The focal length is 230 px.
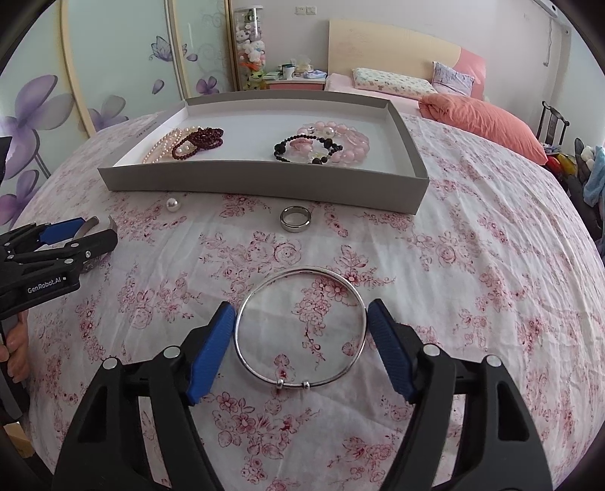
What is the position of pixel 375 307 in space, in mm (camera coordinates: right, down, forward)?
(36, 31, 109)

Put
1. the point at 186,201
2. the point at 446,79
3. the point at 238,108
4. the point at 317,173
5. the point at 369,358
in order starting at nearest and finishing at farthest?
the point at 369,358 < the point at 317,173 < the point at 186,201 < the point at 238,108 < the point at 446,79

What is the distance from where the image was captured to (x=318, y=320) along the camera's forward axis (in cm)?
12.0

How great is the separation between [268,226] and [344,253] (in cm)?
5.6

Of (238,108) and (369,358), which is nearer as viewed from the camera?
(369,358)

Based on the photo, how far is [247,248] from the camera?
0.150 metres

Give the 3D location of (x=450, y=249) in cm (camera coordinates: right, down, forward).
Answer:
(10.9, 0.3, 14.6)

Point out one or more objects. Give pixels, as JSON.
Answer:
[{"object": "thin silver wire bangle", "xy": [300, 326]}]

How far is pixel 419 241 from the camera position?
15.2 cm

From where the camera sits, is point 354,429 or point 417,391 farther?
point 354,429

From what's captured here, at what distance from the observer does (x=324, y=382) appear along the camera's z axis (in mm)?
99

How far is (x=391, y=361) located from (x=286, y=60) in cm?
229.9

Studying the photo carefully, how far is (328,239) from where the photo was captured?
15.4 centimetres

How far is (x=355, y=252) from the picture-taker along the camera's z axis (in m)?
0.147

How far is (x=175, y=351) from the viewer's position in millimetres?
71

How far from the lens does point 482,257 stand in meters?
0.140

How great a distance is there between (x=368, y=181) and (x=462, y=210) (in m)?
0.102

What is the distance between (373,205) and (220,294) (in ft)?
0.400
